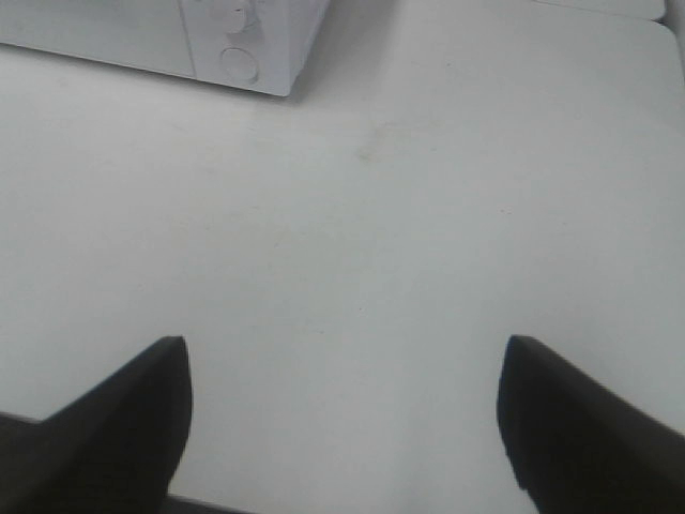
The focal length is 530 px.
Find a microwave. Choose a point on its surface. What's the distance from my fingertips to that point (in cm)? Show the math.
Where the fingertips would meet: at (343, 375), depth ~ 12.0 cm
Microwave: at (250, 45), depth ~ 45.5 cm
Ahead = object depth - fingertip depth = 45.5 - 12.0 = 33.5 cm
Right of the fingertips ~ -7.8 cm
Down from the fingertips ~ -19.3 cm
Distance = sqrt(ahead**2 + right**2 + down**2) = sqrt(33.5**2 + (-7.8)**2 + (-19.3)**2) = 39.4 cm
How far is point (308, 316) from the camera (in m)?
0.400
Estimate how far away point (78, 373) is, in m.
0.367
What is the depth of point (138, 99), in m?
0.518
